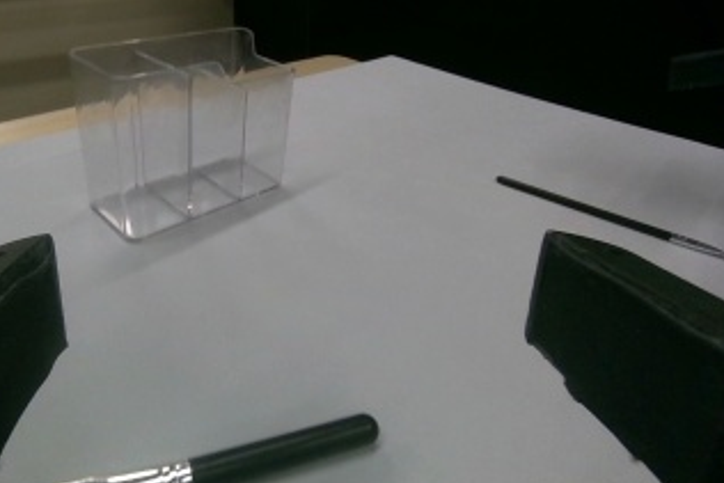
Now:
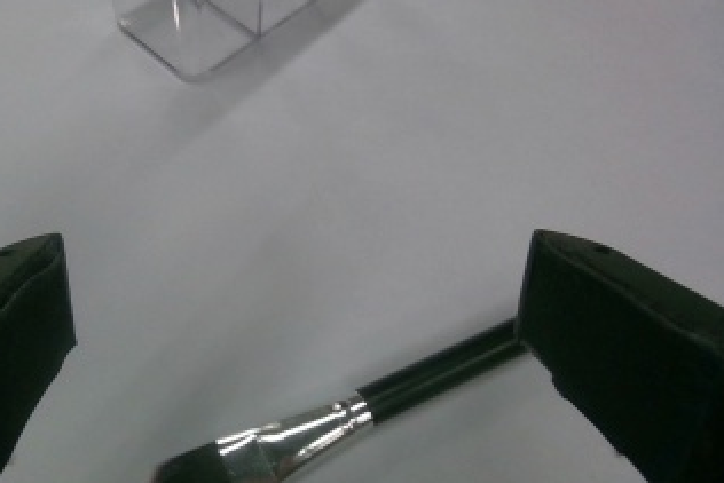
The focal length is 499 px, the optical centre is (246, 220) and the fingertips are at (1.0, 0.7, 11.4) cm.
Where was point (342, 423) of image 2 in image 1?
out of view
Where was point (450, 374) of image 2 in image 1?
[274, 454]
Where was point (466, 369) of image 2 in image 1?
[295, 454]
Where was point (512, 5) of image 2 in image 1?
[391, 216]
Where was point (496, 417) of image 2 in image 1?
out of view
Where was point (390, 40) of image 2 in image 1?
[291, 229]
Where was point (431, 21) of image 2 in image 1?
[326, 220]
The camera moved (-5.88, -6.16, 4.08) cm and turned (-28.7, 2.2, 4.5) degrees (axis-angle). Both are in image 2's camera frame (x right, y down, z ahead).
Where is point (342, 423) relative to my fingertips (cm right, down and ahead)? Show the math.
Match in image 1: out of view, so can't triangulate
Depth ≈ 15.7 cm
Right of the camera = (x − centre x) × depth ÷ focal length = (342 − 246) × 15.7 ÷ 499 = 3.0 cm
Down from the camera = (y − centre y) × depth ÷ focal length = (423 − 220) × 15.7 ÷ 499 = 6.4 cm
From the fingertips = (right, down, depth) − fingertips = (3.0, 6.4, 15.7) − (1.0, 0.7, 11.4) = (2.0, 5.7, 4.3) cm
Between the fingers? no
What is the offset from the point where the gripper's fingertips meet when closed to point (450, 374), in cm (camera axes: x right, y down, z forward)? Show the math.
Match in image 1: (274, 454)
Lens distortion: small
With the camera's turn undone = (274, 454) rotated by (28.7, -2.2, -4.5) degrees = (260, 187)
Parallax in x = 260 − 450 = -190 px
Pixels from centre = 260 − 246 = 14 px
Depth = (focal length × move right − pixels from centre × move ahead) ÷ parallax = (499 × (-5.88) − 14 × 4.08) ÷ (-190) = (-2934.12 − 57.12) ÷ (-190) = -2991.24 ÷ (-190) = 15.7 cm
Right of the camera = (x − centre x) × depth ÷ focal length = (450 − 246) × 15.7 ÷ 499 = 6.4 cm
Down from the camera = (y − centre y) × depth ÷ focal length = (374 − 220) × 15.7 ÷ 499 = 4.8 cm
From the fingertips = (right, down, depth) − fingertips = (6.4, 4.8, 15.7) − (1.0, 0.7, 11.4) = (5.4, 4.1, 4.3) cm
Between the fingers? no
